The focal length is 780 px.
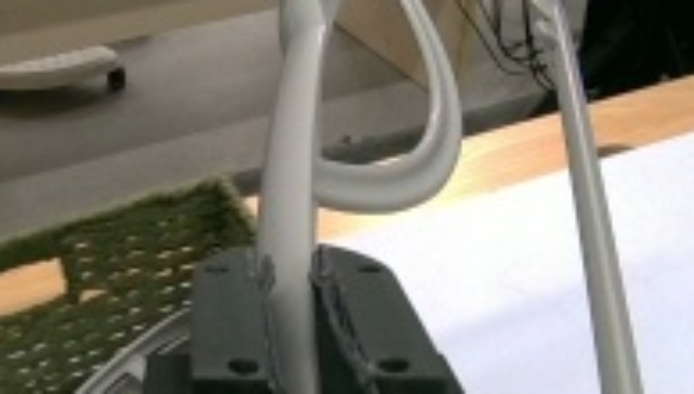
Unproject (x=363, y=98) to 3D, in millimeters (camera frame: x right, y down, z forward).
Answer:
(30, -242, 2007)

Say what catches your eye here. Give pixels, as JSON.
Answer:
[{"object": "hanger", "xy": [291, 109]}]

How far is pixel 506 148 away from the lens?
66.8 cm

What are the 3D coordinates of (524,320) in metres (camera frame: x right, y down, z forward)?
(0.102, 0.074, 0.479)

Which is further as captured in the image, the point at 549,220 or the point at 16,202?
the point at 16,202

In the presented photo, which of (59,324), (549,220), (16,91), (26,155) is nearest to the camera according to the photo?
(59,324)

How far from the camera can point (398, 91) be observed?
2.037 m

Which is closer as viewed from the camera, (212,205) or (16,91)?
(212,205)

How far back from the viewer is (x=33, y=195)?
1.567m

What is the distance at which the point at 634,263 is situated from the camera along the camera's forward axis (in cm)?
53.1

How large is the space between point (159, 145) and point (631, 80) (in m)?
1.001

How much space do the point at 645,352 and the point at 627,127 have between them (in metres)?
0.290

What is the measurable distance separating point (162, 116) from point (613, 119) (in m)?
1.332

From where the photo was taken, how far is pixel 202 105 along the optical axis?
6.279 feet

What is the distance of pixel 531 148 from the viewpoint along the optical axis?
26.34 inches

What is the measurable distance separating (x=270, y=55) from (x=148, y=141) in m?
0.520

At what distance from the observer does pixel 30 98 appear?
1.909 metres

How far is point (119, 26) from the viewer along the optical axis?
149.0cm
